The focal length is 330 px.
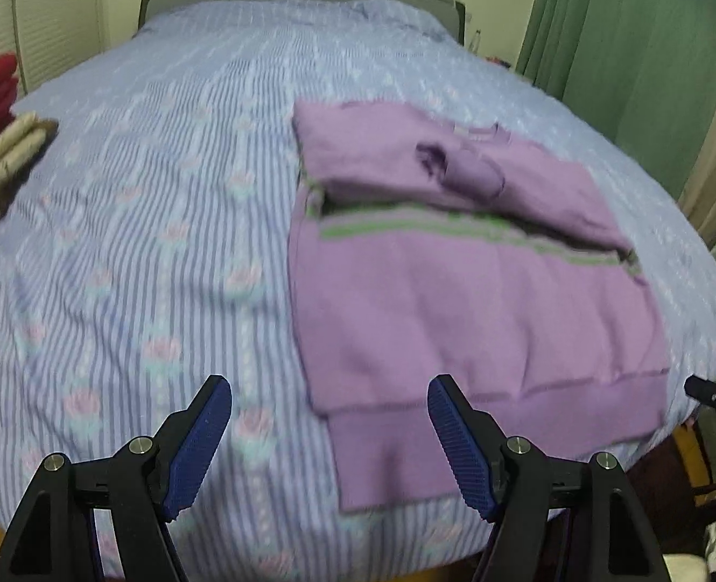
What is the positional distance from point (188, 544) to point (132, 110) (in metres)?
0.415

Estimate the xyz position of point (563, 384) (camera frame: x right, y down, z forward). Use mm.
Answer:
(129, 57, 171)

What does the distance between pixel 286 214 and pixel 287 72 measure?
31.1 centimetres

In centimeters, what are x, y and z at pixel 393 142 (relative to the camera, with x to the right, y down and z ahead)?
(3.3, -13.2, 27.3)

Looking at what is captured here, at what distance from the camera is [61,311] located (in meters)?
0.141

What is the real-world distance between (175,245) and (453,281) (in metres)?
0.176

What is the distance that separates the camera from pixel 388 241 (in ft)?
0.667

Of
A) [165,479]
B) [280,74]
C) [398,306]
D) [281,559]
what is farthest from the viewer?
[280,74]

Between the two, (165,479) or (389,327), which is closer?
(165,479)

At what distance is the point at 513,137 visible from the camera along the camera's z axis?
1.207ft

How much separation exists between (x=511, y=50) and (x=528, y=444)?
254.2 centimetres

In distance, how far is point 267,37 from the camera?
598mm

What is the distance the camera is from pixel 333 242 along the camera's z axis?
19.5 centimetres

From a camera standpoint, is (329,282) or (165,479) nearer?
(165,479)

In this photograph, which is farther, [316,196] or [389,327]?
[316,196]

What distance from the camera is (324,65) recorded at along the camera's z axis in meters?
0.421

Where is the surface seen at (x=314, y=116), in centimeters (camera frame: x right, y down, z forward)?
(-3.9, -16.9, 28.7)

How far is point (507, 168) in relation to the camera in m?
0.290

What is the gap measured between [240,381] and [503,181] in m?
0.261

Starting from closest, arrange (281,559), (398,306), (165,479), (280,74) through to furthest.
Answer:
(165,479) → (281,559) → (398,306) → (280,74)

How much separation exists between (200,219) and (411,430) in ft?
0.604

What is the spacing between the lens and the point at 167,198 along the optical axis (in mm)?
207

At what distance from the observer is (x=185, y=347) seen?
0.517 ft
